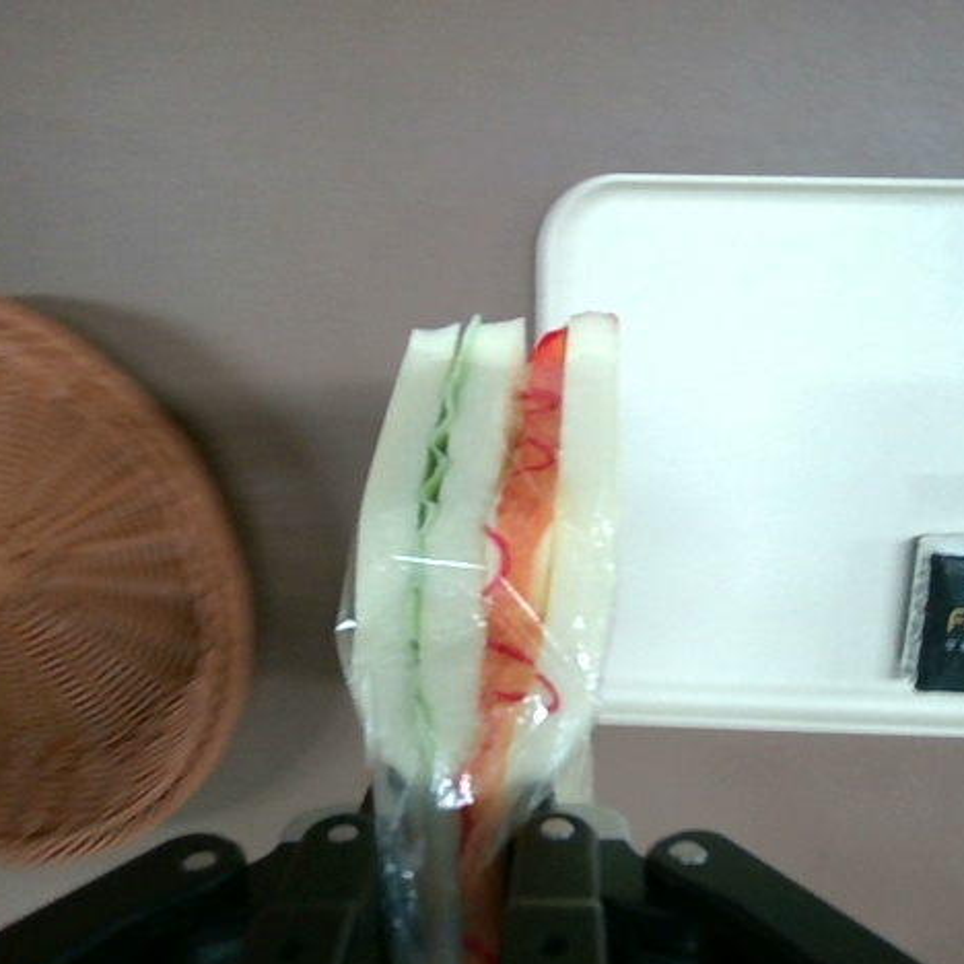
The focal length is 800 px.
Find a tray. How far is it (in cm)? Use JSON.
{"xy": [798, 312], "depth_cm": 36.7}
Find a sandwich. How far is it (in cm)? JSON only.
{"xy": [489, 598], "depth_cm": 14.0}
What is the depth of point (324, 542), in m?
0.412
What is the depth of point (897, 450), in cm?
38.1
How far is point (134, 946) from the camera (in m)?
0.096
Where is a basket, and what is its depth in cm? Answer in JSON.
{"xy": [36, 598], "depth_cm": 41.5}
